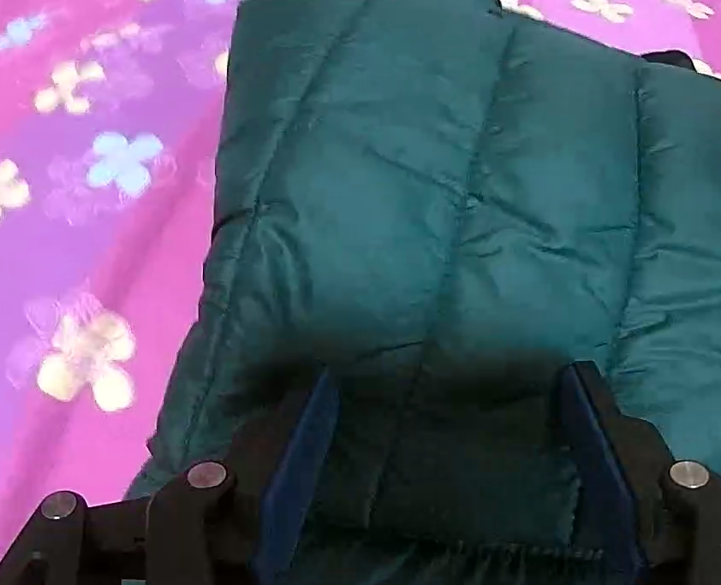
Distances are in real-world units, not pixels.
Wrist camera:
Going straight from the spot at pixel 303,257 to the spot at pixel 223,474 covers 5.3 centimeters.
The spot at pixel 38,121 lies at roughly 22.6 centimeters from the camera.
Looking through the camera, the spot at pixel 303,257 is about 11.8 centimeters away.
